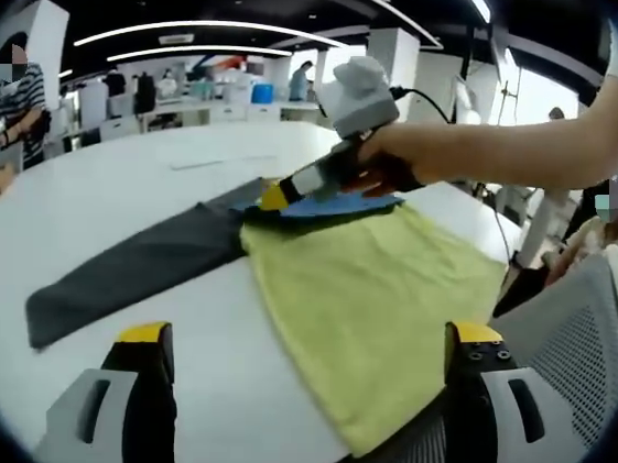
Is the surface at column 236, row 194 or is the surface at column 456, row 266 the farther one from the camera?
I'd go with the surface at column 236, row 194.
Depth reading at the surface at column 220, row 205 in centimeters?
34.1 centimetres from the camera.
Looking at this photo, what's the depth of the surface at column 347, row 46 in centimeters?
Maybe 420.3 centimetres.
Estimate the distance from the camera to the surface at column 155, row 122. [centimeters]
Looks like 355.7 centimetres.
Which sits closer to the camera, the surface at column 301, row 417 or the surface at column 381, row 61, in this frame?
That would be the surface at column 301, row 417.
